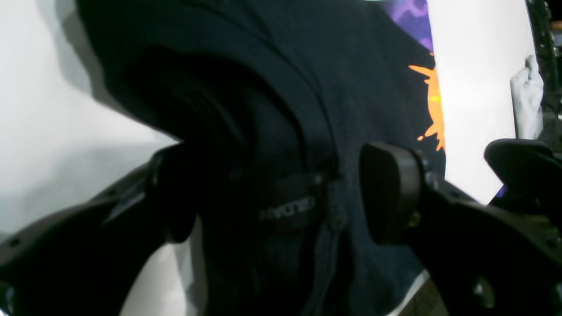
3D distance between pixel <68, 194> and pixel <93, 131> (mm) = 26
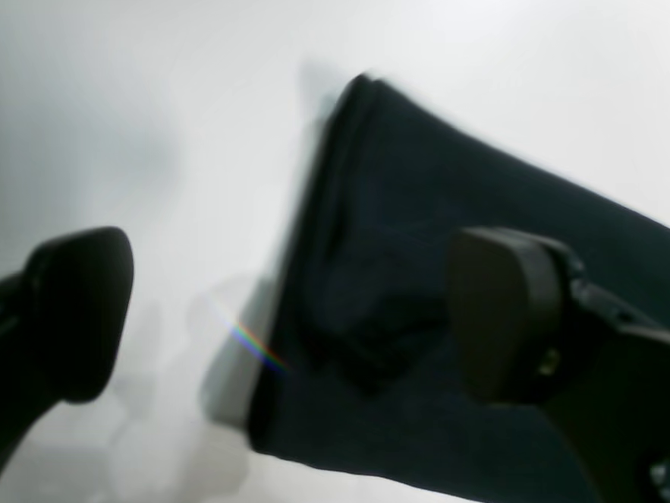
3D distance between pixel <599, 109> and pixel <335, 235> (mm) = 179
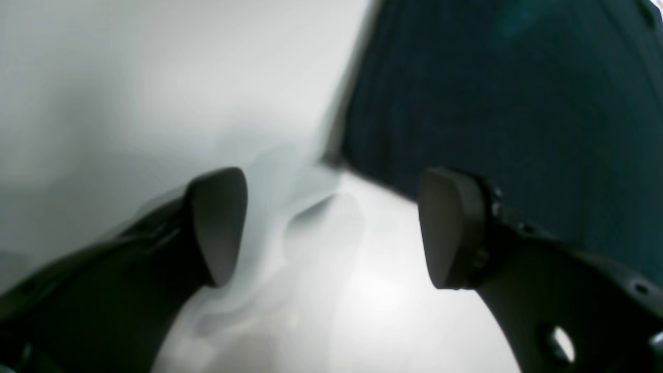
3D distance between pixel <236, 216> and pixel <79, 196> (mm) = 55
